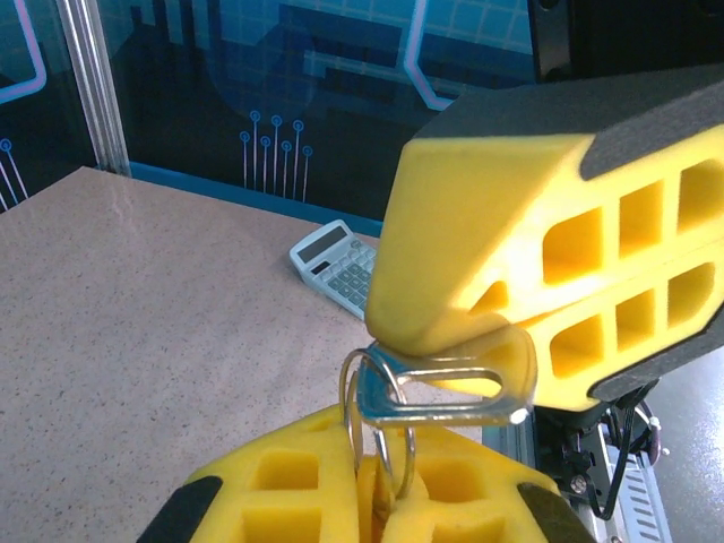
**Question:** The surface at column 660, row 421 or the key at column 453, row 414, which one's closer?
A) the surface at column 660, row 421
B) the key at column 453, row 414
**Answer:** B) the key at column 453, row 414

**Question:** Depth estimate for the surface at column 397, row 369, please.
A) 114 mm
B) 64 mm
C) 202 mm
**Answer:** B) 64 mm

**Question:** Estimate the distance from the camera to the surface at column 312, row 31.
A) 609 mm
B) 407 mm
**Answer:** A) 609 mm

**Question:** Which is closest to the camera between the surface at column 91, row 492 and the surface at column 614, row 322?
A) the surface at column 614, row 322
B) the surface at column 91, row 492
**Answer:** A) the surface at column 614, row 322

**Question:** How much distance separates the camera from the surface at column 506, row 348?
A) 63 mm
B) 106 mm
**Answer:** A) 63 mm

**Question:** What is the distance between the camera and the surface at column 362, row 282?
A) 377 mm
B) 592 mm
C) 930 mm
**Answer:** B) 592 mm

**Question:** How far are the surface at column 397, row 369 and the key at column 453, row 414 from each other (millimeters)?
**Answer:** 12 mm

